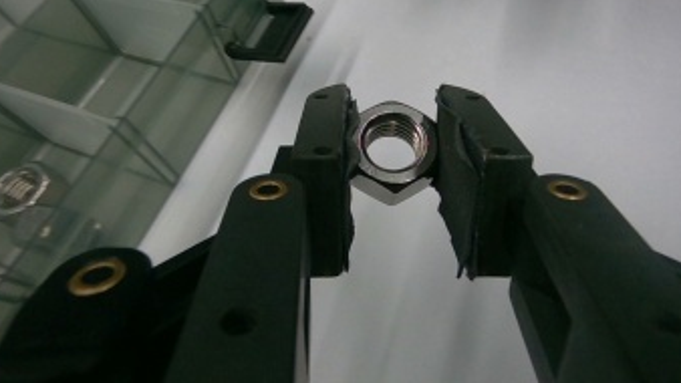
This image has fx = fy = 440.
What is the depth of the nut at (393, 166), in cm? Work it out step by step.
True span ≈ 2.3 cm
Edge pixels: (390, 204), (399, 104)
Span in the image = sqrt((399 - 390)^2 + (204 - 104)^2) = 100 px
Distance from the camera = focal length * true span / span in the image = 440 * 2.3 / 100 = 10.1 cm
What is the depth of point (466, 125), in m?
0.088
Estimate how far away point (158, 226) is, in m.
0.155
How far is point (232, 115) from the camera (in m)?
0.177
